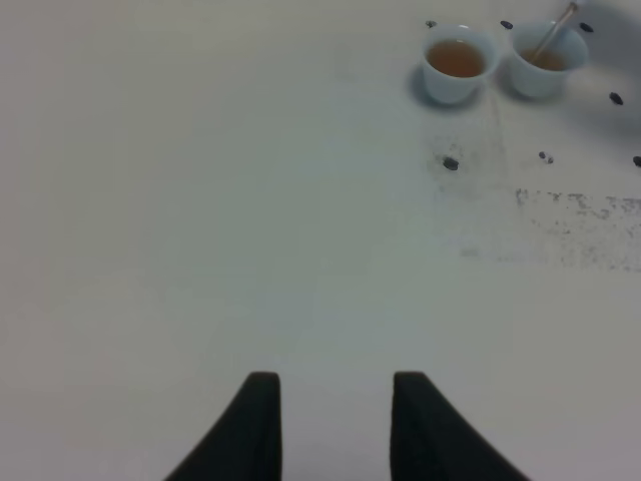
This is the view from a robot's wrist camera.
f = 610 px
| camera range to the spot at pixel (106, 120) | 17.3 in |
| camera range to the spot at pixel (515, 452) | 13.5 in |
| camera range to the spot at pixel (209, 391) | 13.6 in |
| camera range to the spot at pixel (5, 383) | 13.4 in |
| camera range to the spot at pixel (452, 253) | 16.0 in |
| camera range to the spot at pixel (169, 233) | 15.6 in |
